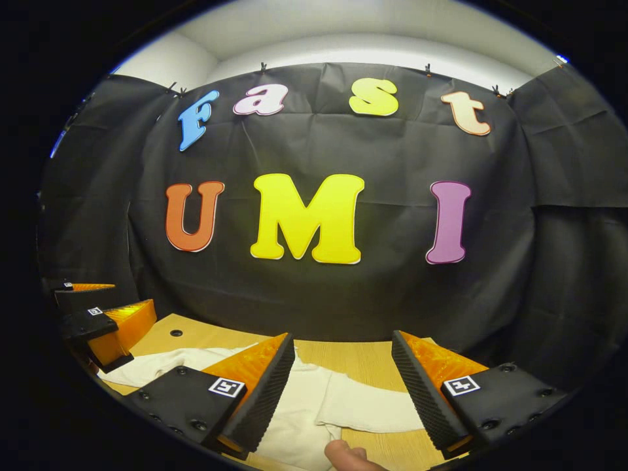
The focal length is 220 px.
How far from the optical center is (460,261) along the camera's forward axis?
2.022ft

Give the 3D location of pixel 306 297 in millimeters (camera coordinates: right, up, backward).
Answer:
(-30, -242, -702)

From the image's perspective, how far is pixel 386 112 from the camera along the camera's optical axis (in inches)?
26.17

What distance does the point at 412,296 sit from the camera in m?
0.652

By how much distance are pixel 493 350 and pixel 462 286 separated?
1.488ft

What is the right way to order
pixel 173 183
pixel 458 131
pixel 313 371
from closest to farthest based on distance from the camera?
1. pixel 313 371
2. pixel 458 131
3. pixel 173 183

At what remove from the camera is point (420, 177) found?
63.3 cm

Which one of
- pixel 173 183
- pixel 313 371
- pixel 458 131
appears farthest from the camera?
pixel 173 183

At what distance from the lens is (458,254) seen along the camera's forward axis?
615 millimetres

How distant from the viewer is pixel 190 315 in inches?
30.71

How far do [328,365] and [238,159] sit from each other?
853 mm

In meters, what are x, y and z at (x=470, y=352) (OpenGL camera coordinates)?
(0.642, -0.577, -0.574)

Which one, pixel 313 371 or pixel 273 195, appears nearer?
pixel 313 371

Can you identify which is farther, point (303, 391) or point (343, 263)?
point (343, 263)

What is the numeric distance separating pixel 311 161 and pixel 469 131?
0.681 m

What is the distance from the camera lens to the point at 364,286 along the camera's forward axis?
66.6 cm

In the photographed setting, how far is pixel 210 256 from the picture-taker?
741 mm

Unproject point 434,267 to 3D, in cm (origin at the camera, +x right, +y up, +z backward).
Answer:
(41.3, -12.5, -63.3)

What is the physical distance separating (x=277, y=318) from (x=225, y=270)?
281 millimetres

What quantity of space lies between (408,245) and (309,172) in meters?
0.432

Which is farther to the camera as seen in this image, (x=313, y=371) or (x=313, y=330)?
(x=313, y=330)

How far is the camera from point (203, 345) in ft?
1.923

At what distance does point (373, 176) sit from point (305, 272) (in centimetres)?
42.7
